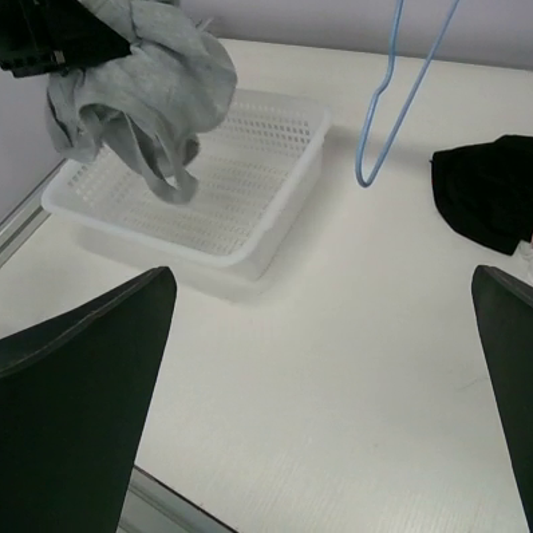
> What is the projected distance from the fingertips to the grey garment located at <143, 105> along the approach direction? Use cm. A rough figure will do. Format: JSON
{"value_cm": 30}
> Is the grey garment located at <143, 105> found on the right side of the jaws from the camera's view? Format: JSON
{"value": false}
